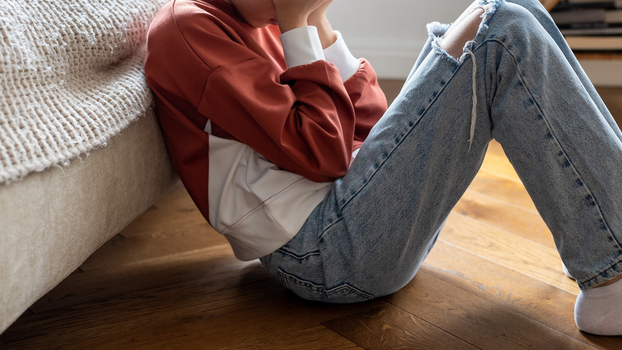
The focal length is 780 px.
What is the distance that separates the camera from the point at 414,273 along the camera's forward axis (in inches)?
44.4

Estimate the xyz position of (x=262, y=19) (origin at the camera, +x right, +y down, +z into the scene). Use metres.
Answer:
(-0.07, -0.21, 1.05)

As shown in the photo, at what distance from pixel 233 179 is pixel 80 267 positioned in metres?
0.42

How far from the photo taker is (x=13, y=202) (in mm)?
734

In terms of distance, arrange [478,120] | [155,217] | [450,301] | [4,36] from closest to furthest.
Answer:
[4,36] → [478,120] → [450,301] → [155,217]

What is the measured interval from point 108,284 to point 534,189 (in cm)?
66

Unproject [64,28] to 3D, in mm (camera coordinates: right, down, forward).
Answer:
(-286, -170, 911)

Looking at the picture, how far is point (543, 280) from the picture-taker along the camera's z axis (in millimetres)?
1166

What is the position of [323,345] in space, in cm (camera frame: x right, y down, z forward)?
(2, 21, 99)

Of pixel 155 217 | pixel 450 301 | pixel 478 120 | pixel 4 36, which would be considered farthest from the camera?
pixel 155 217

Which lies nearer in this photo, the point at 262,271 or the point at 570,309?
the point at 570,309

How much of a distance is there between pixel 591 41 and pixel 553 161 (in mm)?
1457

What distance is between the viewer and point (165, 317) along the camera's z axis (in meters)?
1.09

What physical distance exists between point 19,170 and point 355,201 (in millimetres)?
396

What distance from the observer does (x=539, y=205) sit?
3.06ft

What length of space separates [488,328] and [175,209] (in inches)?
30.0

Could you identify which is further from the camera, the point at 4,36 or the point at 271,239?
the point at 271,239

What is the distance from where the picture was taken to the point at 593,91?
40.1 inches

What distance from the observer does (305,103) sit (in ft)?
3.12

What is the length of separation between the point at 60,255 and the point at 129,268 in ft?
1.40

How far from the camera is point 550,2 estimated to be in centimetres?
211

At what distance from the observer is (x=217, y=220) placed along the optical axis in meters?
1.02

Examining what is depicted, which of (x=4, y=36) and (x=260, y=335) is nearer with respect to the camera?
(x=4, y=36)
